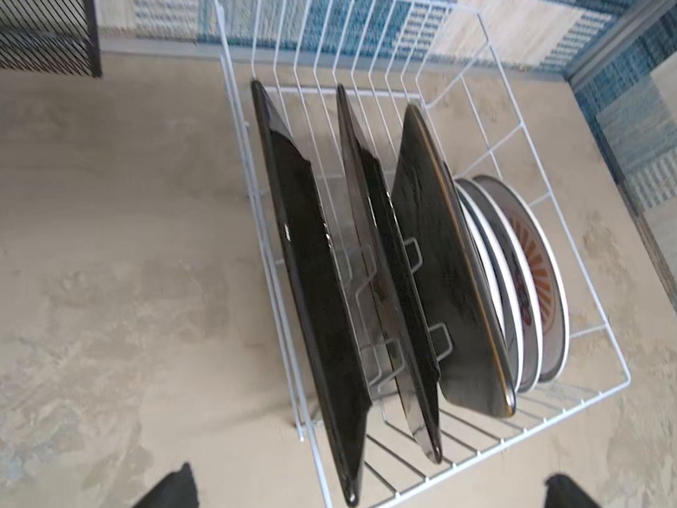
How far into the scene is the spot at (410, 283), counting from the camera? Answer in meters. around 0.246 m
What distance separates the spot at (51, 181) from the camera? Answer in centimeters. around 39.0 cm
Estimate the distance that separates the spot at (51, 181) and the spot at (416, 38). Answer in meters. around 0.497 m
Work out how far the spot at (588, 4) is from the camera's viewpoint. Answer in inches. around 25.4 in
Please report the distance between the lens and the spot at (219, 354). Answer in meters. around 0.383 m
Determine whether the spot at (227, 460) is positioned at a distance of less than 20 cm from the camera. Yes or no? no
